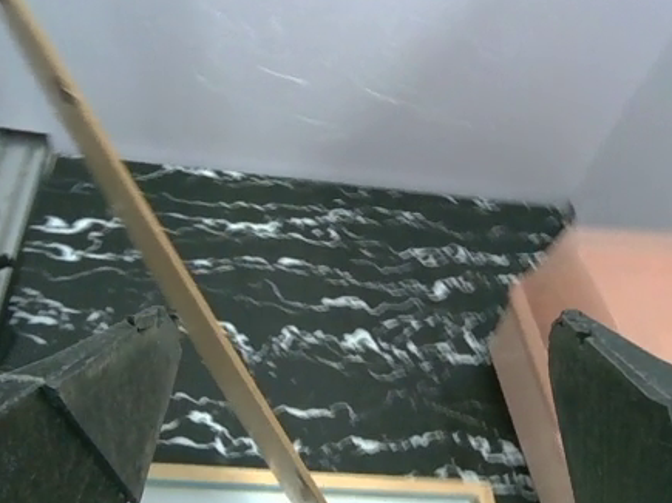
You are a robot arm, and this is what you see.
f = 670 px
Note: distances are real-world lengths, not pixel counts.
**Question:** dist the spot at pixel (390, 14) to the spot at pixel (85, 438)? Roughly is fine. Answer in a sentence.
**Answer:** They're about 73 cm apart.

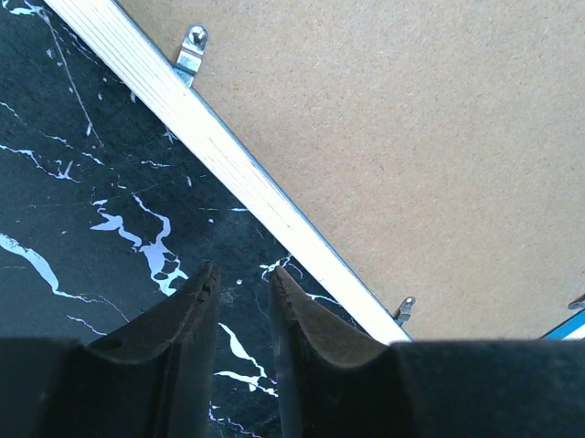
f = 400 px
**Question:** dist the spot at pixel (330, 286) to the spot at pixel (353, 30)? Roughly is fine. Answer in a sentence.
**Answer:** They're about 11 cm apart.

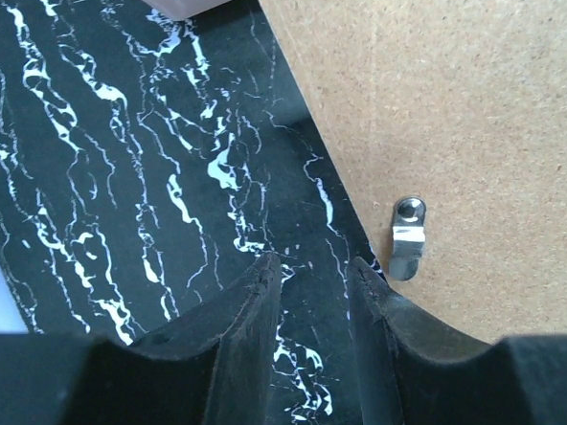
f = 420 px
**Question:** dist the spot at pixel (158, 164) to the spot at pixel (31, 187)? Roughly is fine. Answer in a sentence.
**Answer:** They're about 14 cm apart.

